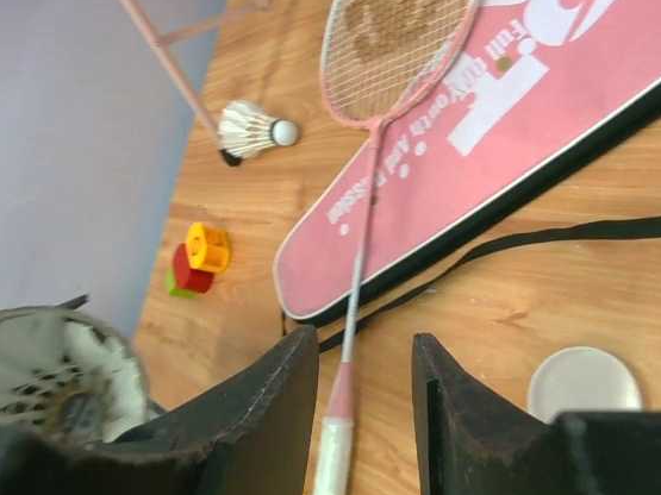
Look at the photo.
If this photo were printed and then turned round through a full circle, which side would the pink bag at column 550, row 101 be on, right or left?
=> right
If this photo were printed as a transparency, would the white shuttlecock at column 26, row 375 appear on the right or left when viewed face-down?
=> right
